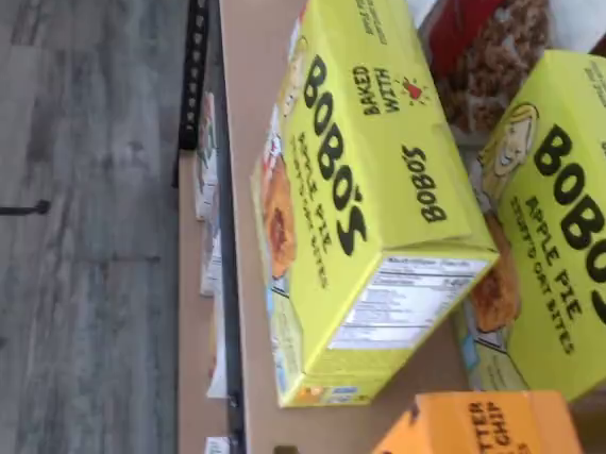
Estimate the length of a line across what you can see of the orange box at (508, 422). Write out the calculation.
Actual size ≈ 5.3 cm
Edge pixels: (397, 422), (571, 422)
Apparent size = 571 − 397 = 174 px
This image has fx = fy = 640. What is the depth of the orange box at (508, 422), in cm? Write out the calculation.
Distance from the camera = focal length × actual size / apparent size = 640 × 5.3 / 174 = 19.5 cm
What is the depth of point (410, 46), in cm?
29.1
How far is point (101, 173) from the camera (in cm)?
127.7
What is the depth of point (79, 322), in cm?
107.7
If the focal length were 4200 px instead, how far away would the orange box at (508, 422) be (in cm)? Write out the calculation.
Distance from the camera = focal length × actual size / apparent size = 4200 × 5.3 / 174 = 127.9 cm
